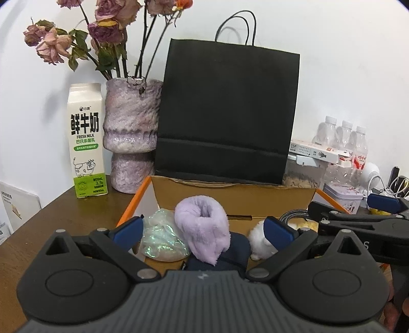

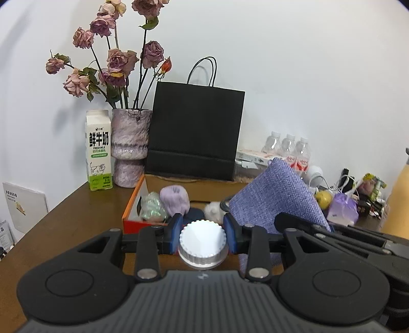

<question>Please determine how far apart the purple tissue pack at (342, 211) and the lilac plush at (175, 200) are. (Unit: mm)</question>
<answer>496 millimetres</answer>
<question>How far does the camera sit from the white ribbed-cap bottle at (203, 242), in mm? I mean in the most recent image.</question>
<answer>118 millimetres</answer>
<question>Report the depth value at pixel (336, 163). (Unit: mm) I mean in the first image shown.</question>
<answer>310 millimetres</answer>
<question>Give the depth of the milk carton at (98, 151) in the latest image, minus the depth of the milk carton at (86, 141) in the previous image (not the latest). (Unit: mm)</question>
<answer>166 millimetres</answer>
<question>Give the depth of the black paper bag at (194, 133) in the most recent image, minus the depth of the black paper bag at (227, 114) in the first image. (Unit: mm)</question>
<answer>193 millimetres</answer>
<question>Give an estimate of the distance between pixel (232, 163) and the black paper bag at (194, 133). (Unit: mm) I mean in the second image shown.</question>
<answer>141 millimetres</answer>
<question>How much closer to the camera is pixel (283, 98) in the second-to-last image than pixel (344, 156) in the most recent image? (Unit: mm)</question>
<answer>368 millimetres</answer>
